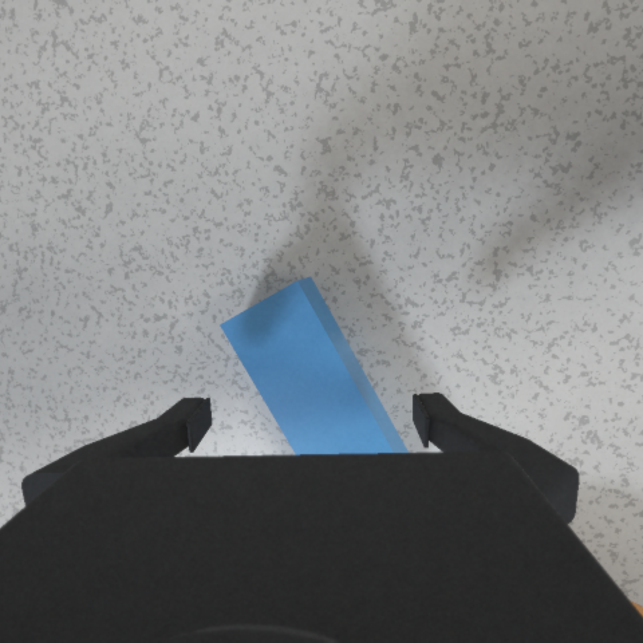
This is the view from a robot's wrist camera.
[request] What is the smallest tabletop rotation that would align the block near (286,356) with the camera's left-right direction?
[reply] Roughly 60 deg
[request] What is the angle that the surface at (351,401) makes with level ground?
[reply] Roughly 0 deg
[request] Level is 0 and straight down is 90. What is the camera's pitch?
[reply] Roughly 77 deg
